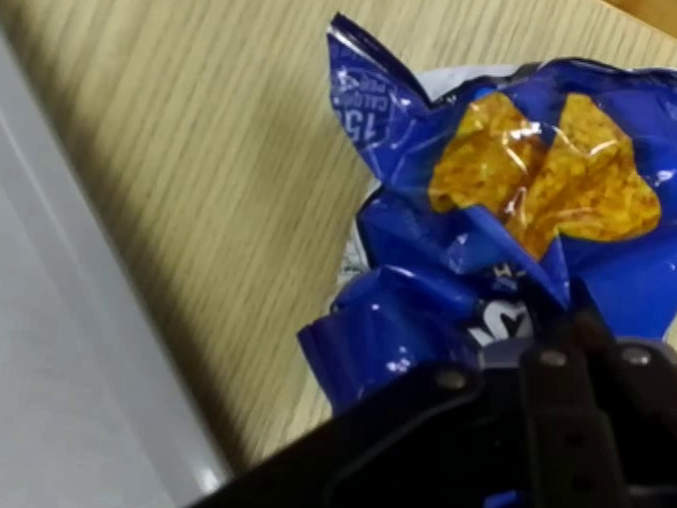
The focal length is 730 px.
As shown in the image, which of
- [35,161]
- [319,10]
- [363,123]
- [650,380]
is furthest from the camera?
[319,10]

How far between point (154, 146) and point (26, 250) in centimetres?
4.4

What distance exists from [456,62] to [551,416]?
15.1cm

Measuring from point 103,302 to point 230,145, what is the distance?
0.186 feet

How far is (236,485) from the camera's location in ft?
0.318

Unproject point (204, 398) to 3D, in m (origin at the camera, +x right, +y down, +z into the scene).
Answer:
(-0.039, 0.043, 0.225)

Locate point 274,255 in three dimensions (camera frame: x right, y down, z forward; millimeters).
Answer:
(-19, 0, 223)

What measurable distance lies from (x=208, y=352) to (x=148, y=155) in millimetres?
60

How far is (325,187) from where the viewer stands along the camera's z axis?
22.4cm

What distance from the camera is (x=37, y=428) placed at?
216 millimetres

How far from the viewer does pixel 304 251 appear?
225 mm

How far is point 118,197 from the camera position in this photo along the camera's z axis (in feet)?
0.709

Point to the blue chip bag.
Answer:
[525, 206]

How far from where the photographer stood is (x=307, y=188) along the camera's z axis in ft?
0.731

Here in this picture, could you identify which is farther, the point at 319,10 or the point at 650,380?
the point at 319,10

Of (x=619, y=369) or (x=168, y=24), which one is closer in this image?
(x=619, y=369)

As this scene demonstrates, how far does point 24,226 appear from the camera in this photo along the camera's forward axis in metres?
0.210

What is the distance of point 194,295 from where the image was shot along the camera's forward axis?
0.727 ft
